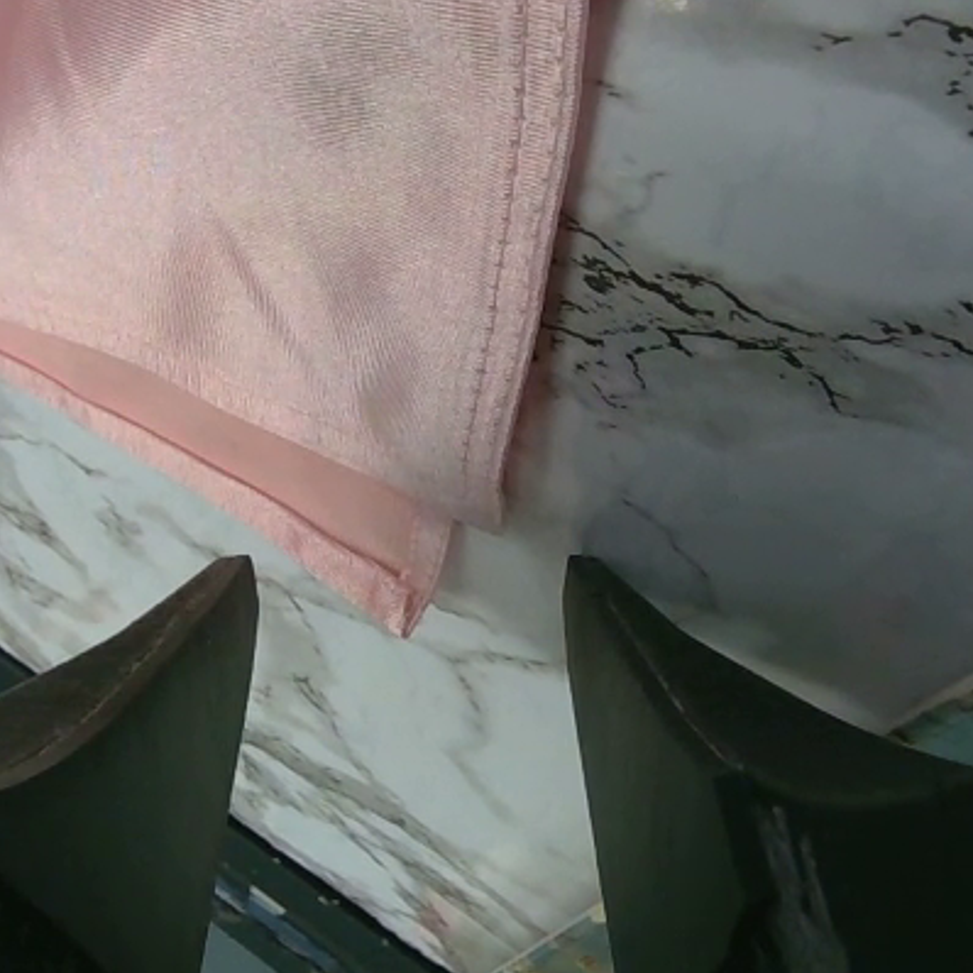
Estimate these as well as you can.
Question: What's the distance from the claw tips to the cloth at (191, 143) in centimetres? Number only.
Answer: 7.2

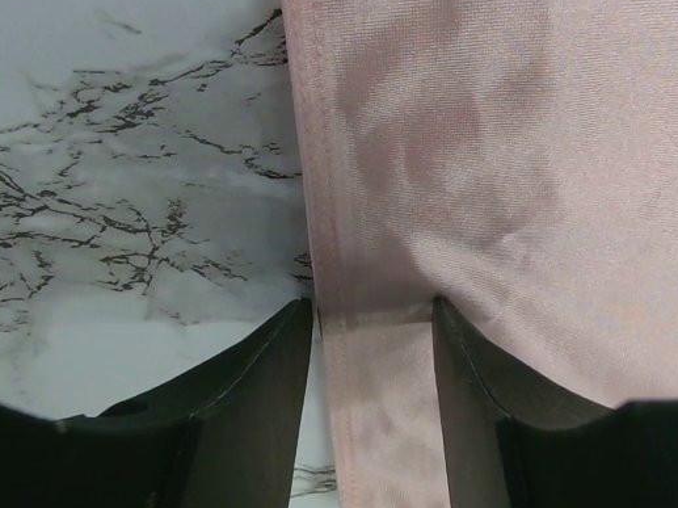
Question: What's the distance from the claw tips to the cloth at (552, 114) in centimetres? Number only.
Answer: 7.2

